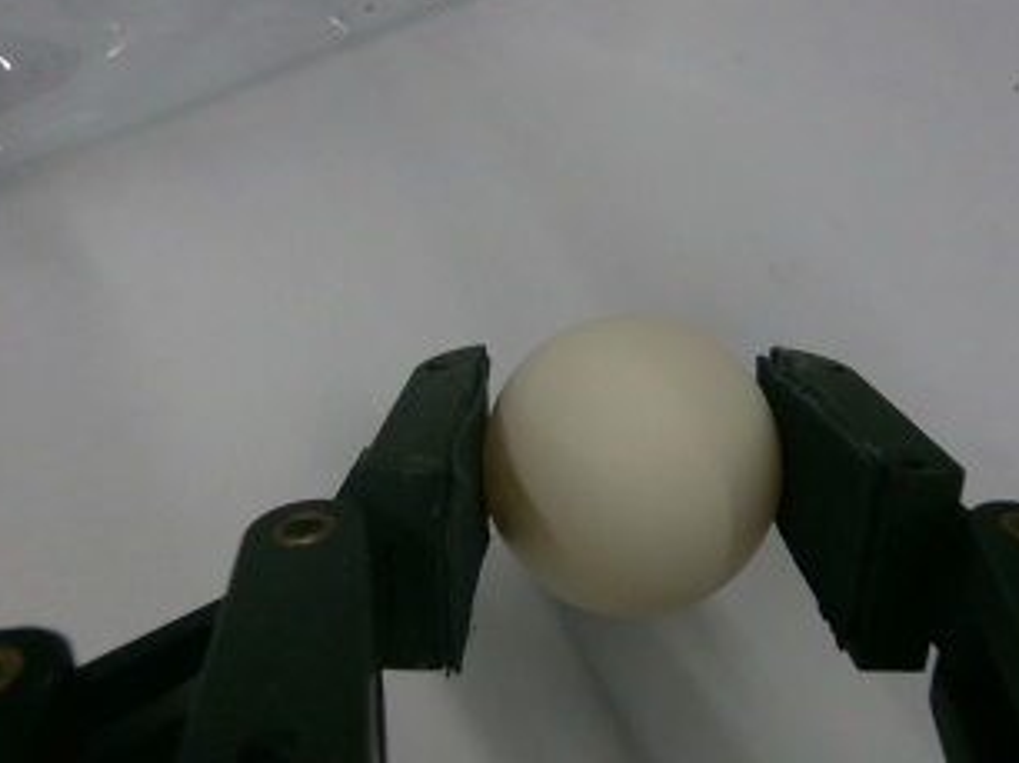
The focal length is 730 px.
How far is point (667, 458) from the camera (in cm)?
7.7
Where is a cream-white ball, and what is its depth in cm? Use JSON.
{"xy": [634, 464], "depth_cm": 7.7}
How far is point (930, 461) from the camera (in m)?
0.070
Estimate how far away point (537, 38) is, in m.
0.180
